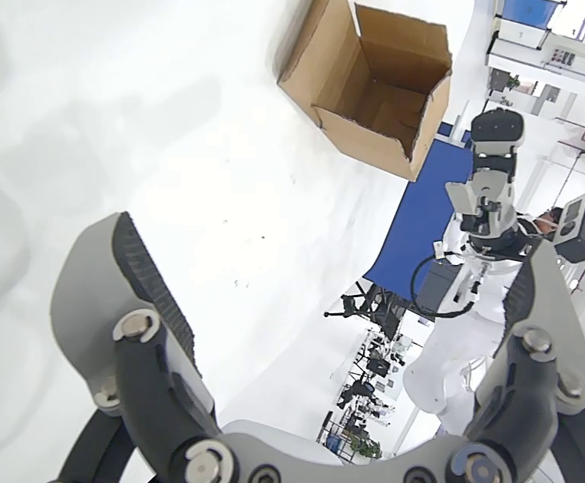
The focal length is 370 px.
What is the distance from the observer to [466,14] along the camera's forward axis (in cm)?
63.4

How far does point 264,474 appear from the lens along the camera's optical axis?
0.06 meters

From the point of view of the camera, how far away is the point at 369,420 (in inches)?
226.94

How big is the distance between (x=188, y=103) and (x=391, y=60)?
0.663ft

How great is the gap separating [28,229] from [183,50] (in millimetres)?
88

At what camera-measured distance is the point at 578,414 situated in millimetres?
69

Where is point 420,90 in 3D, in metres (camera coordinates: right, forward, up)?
(0.114, 0.314, 0.136)

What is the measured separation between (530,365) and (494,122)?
393 mm

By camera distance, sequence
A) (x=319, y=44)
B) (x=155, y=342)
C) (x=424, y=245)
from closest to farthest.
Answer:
(x=155, y=342) < (x=319, y=44) < (x=424, y=245)

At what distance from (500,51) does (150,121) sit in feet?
23.77

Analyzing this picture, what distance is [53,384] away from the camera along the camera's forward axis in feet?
0.56

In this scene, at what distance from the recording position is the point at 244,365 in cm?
37.8

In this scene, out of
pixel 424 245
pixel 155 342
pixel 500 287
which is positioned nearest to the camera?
pixel 155 342

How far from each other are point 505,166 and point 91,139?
1.312ft

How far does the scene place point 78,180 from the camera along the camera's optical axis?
13.8 cm

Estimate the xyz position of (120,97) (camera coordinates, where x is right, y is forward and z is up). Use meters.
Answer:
(-0.062, 0.138, 0.052)

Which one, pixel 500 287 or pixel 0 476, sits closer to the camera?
pixel 0 476

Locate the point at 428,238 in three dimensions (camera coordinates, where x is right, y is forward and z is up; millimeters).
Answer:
(506, 1329, 10)

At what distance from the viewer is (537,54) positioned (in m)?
5.21

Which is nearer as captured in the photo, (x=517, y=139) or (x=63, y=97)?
(x=63, y=97)

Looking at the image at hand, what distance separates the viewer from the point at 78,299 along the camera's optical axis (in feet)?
0.28

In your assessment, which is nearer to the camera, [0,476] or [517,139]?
[0,476]

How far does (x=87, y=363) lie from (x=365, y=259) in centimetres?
69.3
